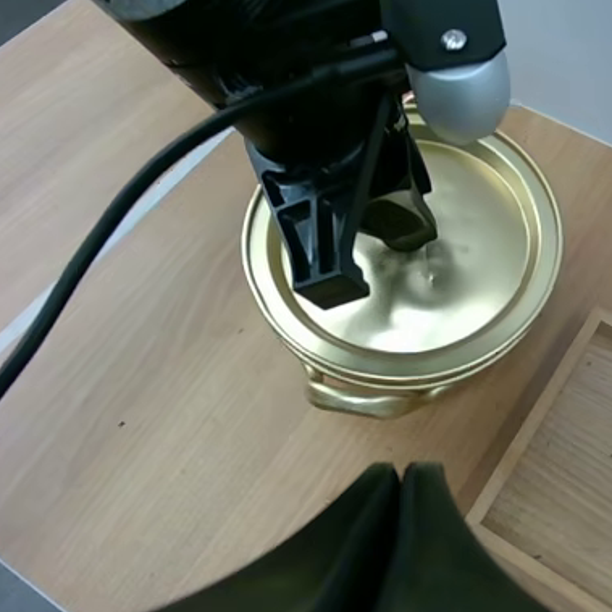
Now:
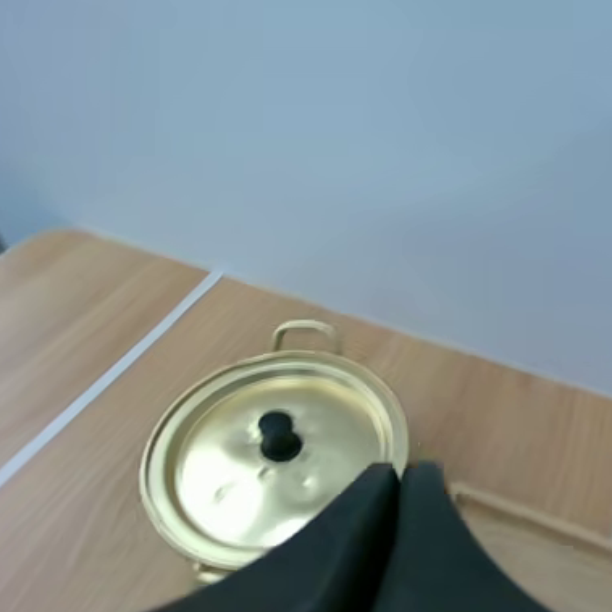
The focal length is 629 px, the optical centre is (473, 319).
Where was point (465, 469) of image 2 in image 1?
[608, 292]
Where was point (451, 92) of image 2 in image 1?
out of view
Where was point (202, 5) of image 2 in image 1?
out of view
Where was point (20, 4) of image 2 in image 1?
out of view
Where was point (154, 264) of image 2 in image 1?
hidden
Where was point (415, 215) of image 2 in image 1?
out of view
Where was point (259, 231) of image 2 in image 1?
out of view
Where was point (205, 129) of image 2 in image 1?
out of view
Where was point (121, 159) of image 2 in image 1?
out of view
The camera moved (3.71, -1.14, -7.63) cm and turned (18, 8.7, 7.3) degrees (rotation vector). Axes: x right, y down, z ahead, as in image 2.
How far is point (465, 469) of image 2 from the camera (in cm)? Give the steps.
Same point in image 1: (608, 292)
Lens distortion: small
Without the rotation = (608, 292) rotated by (-18, -8.7, -7.3) degrees = (521, 481)
Disparity in x = 521 - 465 = 56 px
Pixels from centre = 521 - 473 = 48 px
Depth = (focal length × move right - pixels from centre × move ahead) / disparity = (629 × 3.71 - 48 × (-7.63)) / 56 = (2333.59 - (-366.24)) / 56 = 2699.83 / 56 = 48.2 cm
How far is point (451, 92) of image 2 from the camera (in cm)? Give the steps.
Same point in image 1: out of view, so can't triangulate
Depth ≈ 42.9 cm
